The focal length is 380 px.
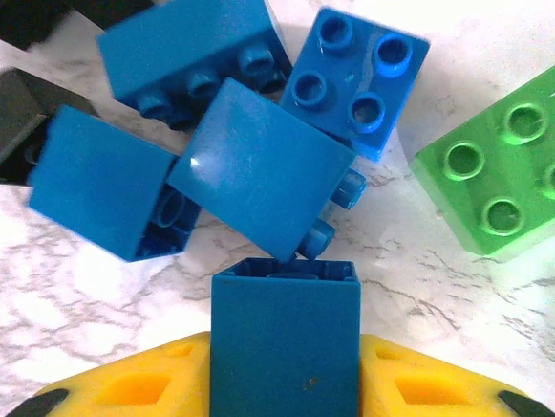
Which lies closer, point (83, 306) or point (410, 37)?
point (410, 37)

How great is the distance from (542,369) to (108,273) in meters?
0.14

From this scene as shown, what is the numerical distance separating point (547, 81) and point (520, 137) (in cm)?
1.6

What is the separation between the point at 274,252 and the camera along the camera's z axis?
0.09 metres

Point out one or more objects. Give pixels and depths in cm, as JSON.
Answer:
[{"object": "blue brick", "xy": [283, 360], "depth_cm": 7.6}]

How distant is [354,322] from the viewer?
0.07m

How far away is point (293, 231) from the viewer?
0.296 feet

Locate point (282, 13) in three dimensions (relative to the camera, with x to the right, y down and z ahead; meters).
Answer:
(0.002, -0.065, 0.125)

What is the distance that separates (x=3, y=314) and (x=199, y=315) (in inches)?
3.30

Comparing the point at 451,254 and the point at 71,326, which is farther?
the point at 71,326

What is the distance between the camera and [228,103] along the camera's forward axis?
9.4 centimetres

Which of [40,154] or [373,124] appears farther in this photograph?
[40,154]

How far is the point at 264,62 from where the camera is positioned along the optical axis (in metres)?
0.10

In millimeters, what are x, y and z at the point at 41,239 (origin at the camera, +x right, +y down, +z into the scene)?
(-91, 12, 145)

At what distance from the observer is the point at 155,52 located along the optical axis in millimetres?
100

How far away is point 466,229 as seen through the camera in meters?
0.09

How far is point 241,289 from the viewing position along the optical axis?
0.255 ft
